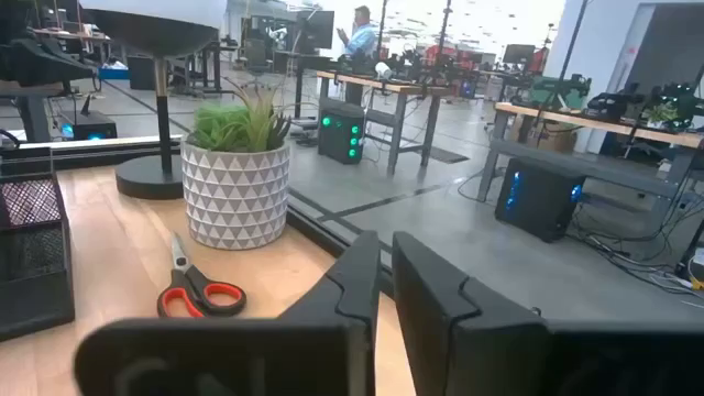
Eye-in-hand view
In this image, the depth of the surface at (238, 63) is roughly 3.91 m.
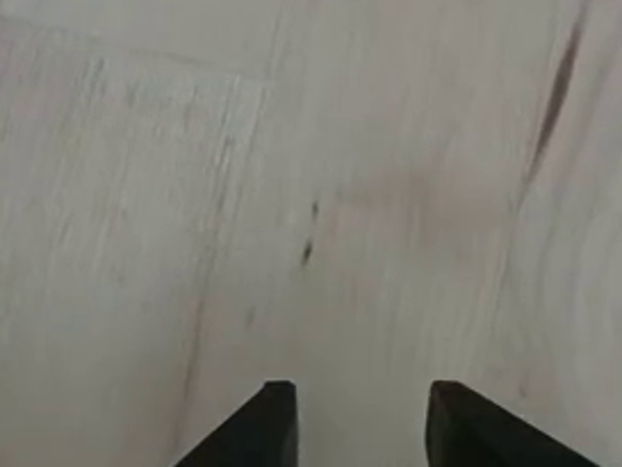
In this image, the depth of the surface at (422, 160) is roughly 0.13 m.
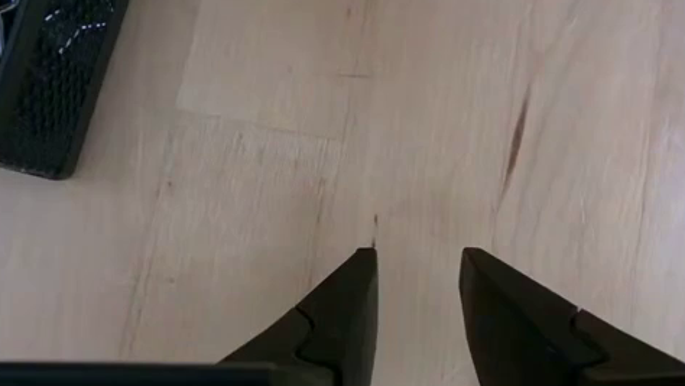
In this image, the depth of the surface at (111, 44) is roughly 0.13 m.
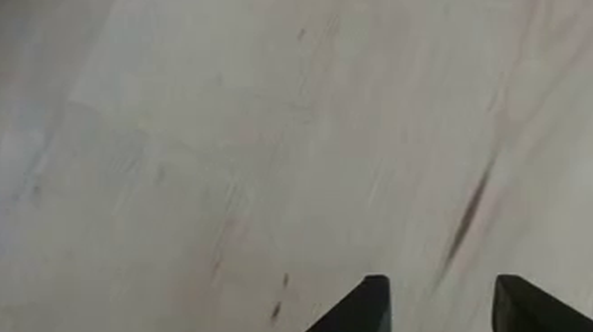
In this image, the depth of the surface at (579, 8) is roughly 0.16 m.
